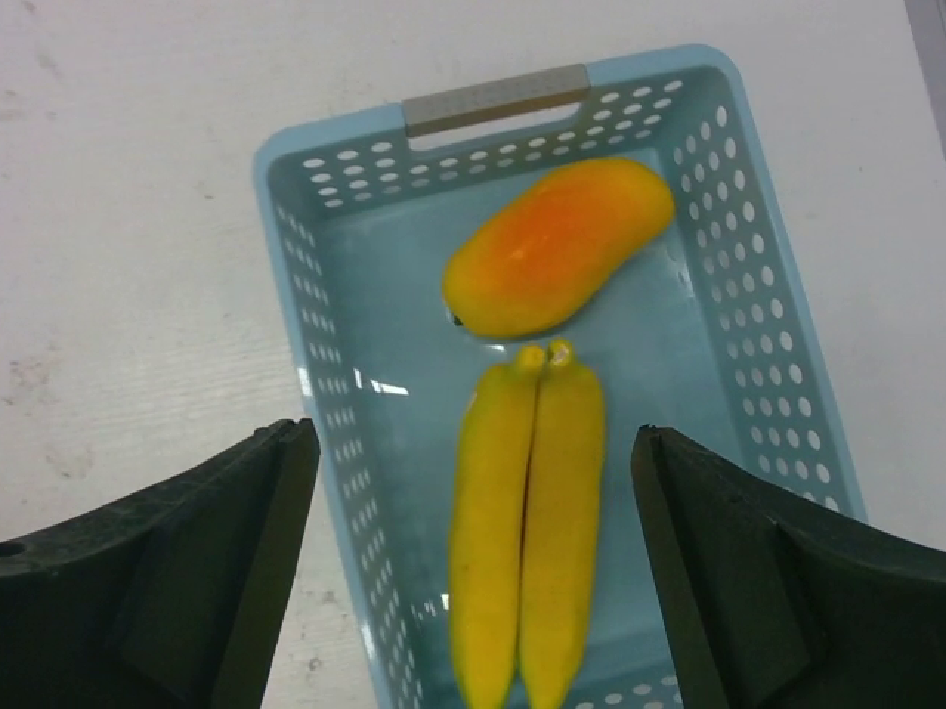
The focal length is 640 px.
Query: How wide is the orange-yellow fruit, so I know how far to open the claw?
Result: 5.8 cm
Query: How long would the orange-yellow fruit be if I held it up to a ruler?
Result: 11.2 cm
Query: I want to know how far the light blue basket is from the camera.
Result: 27.8 cm
